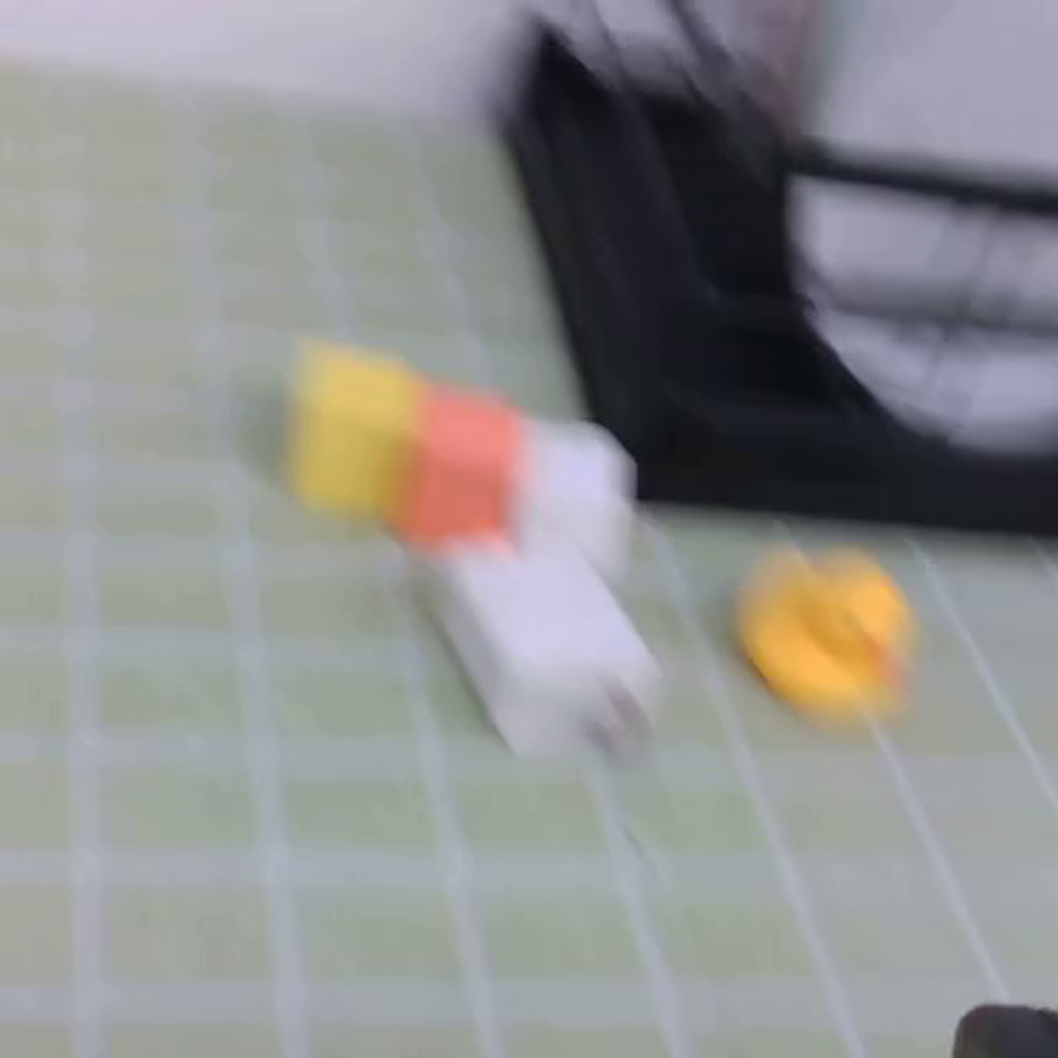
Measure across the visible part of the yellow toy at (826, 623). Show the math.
Physical size ≈ 5.2 cm
Edge pixels: (822, 720), (829, 557)
Apparent size = sqrt((829 - 822)^2 + (720 - 557)^2) = 163 px
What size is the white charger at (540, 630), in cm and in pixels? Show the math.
Physical size ≈ 6.8 cm
Edge pixels: (494, 546), (604, 746)
Apparent size = sqrt((604 - 494)^2 + (746 - 546)^2) = 228 px
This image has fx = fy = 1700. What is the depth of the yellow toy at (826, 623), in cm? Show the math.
Distance = focal length * physical size / apparent size = 1700 * 5.2 / 163 = 54.2 cm
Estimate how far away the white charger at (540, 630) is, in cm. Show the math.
Distance = focal length * physical size / apparent size = 1700 * 6.8 / 228 = 50.7 cm
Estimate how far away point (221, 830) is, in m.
0.444
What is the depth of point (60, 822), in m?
0.436
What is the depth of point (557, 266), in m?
0.666
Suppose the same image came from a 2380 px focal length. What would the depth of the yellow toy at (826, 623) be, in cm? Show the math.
Distance = focal length * physical size / apparent size = 2380 * 5.2 / 163 = 75.9 cm
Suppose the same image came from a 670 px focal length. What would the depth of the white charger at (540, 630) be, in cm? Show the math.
Distance = focal length * physical size / apparent size = 670 * 6.8 / 228 = 20.0 cm
